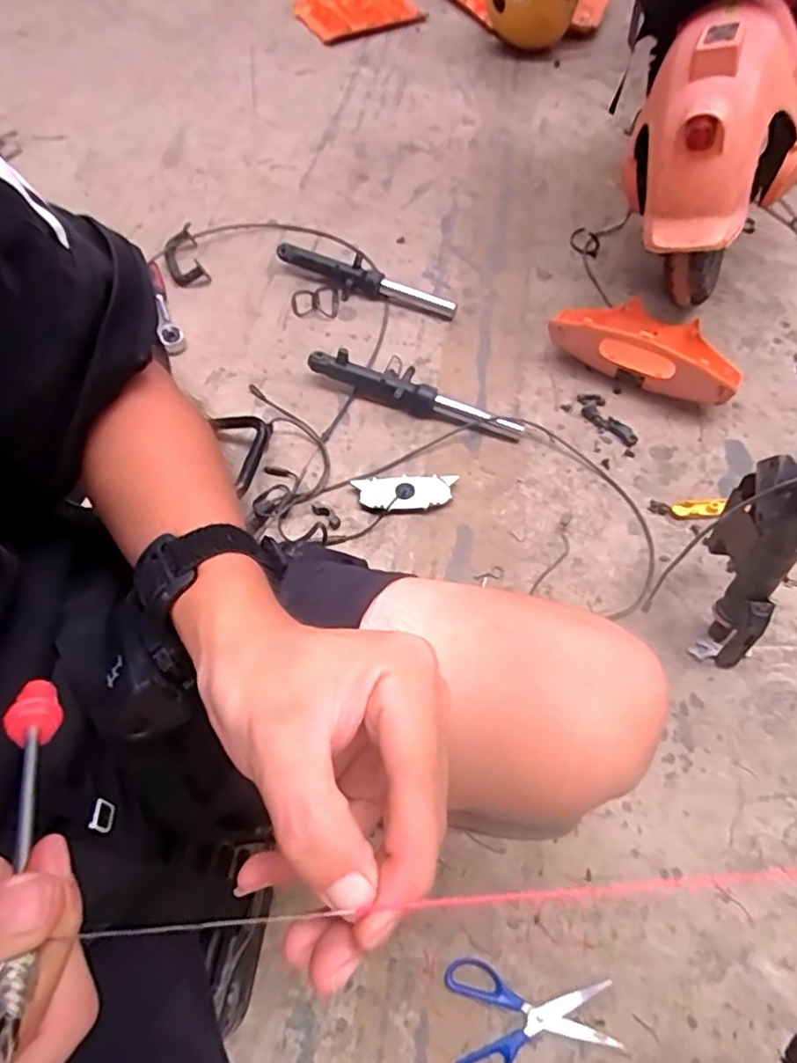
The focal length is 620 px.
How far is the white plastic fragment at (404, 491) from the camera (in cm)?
90.1
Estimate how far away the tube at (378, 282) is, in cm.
115.3
